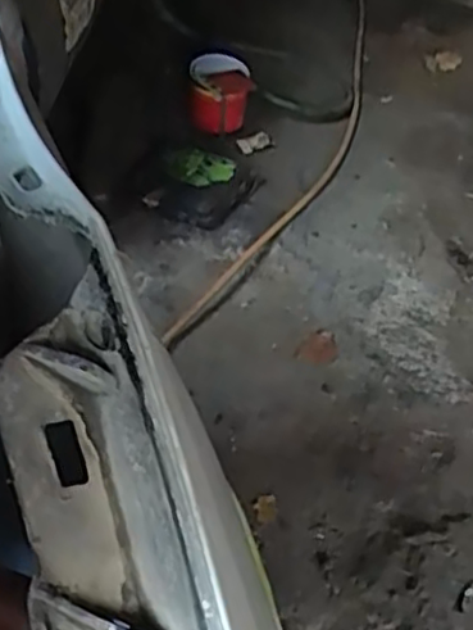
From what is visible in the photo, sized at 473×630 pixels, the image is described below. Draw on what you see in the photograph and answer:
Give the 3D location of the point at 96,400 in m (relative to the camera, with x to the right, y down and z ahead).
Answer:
(-0.033, 0.021, 0.195)

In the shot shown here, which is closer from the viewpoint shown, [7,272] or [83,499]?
[83,499]

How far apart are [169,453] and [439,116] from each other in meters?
1.016

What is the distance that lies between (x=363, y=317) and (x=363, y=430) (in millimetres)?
136

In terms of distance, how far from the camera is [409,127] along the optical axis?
1.120m

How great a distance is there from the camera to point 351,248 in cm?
92.0

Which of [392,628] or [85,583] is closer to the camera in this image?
[85,583]

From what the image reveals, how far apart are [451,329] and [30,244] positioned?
567mm

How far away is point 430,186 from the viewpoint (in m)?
1.007

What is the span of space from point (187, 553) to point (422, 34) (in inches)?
49.51

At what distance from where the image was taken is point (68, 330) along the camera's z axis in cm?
20.3

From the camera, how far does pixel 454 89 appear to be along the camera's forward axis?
119.6 centimetres

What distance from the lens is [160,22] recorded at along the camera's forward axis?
1003 mm

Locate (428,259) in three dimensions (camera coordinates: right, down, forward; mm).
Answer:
(219, -62, 935)

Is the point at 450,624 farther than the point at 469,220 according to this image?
No

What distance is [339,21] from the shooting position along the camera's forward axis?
130.7 cm

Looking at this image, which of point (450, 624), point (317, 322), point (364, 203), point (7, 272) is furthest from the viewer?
point (364, 203)

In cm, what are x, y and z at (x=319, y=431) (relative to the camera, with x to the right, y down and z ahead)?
(7.9, 11.1, 77.8)

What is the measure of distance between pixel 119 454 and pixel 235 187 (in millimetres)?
769

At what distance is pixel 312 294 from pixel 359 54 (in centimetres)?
50.7

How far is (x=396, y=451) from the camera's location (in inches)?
29.63

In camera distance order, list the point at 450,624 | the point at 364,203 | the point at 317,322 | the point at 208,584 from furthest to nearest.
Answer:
1. the point at 364,203
2. the point at 317,322
3. the point at 450,624
4. the point at 208,584

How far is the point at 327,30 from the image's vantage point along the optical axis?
129.4 centimetres
